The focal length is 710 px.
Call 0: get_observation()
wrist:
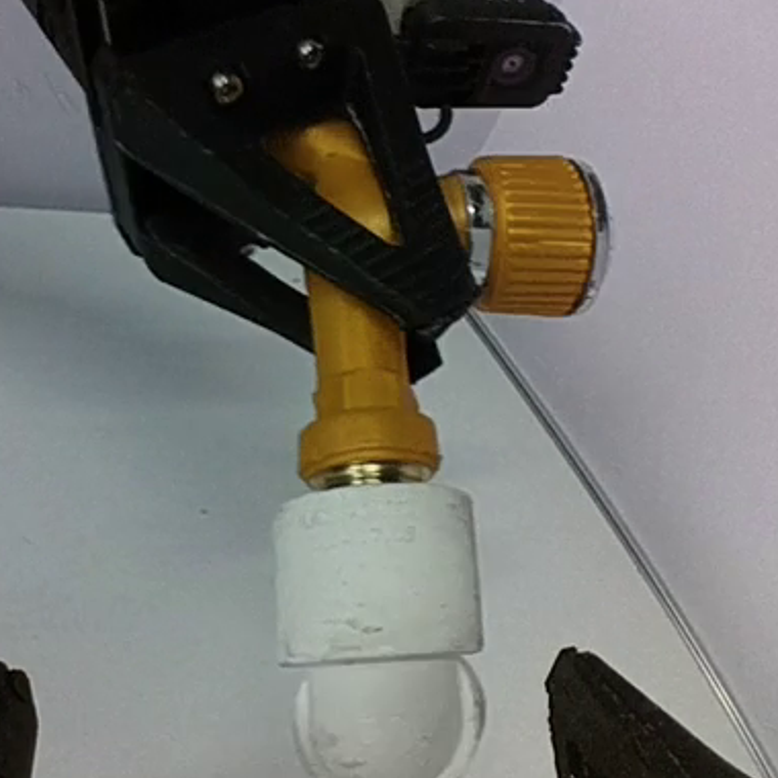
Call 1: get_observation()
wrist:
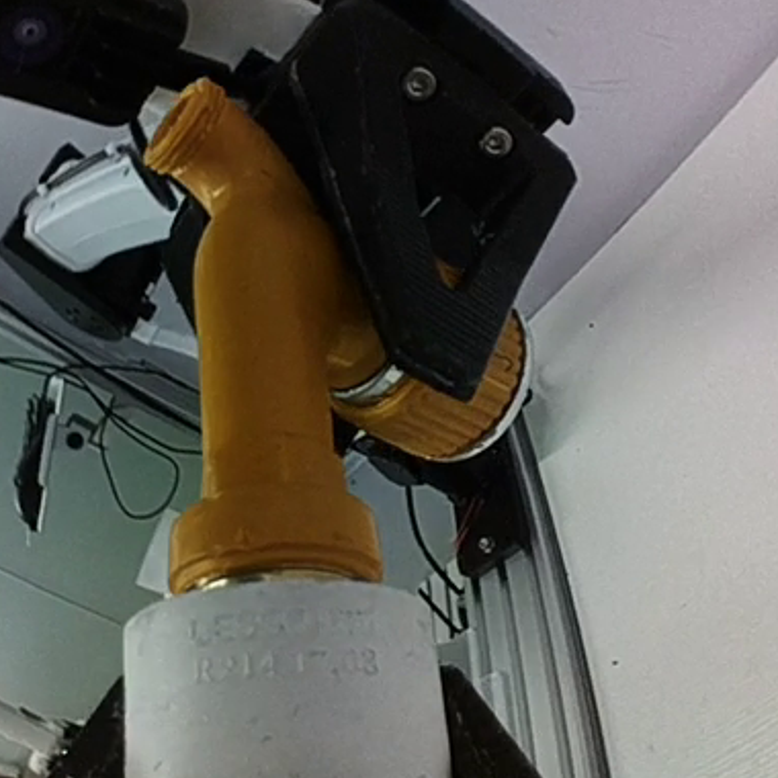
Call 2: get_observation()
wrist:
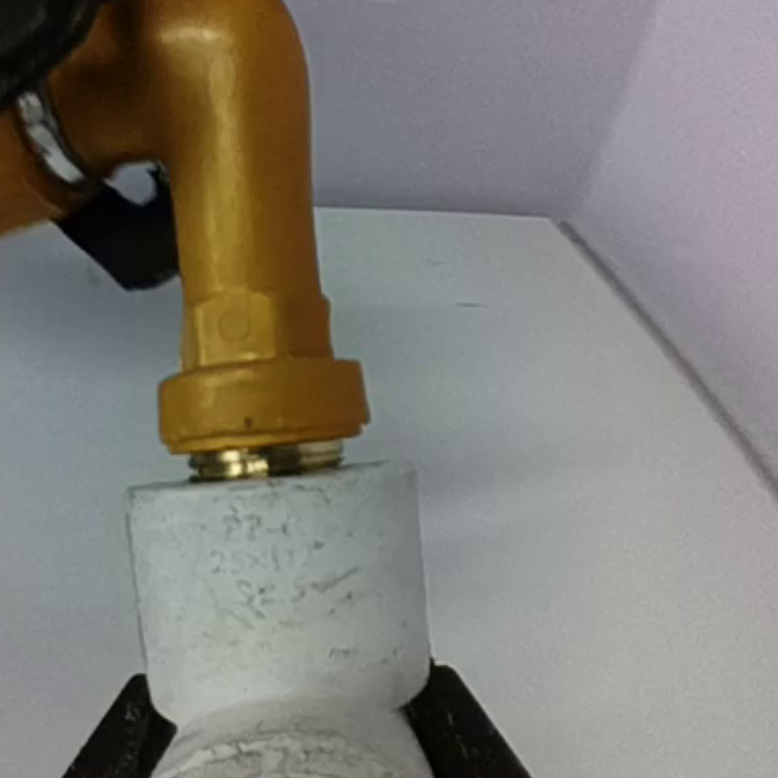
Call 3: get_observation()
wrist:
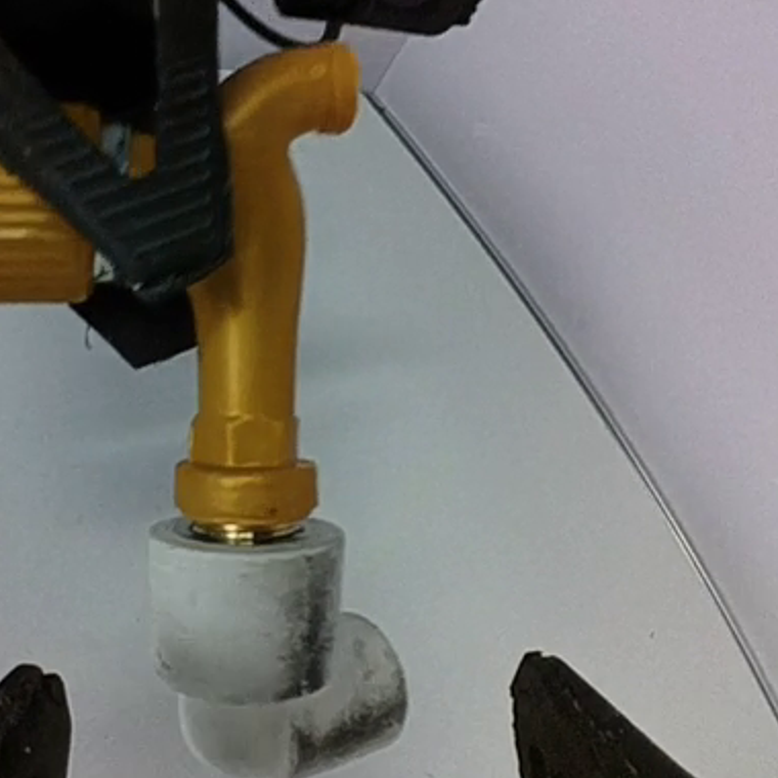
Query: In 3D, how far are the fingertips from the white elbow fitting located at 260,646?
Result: 21 mm
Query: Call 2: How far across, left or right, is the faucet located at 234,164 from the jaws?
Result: 9 mm to the left
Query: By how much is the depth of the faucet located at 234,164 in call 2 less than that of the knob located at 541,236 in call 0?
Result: 58 mm
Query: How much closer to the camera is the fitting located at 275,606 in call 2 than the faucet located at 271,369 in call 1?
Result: 23 mm
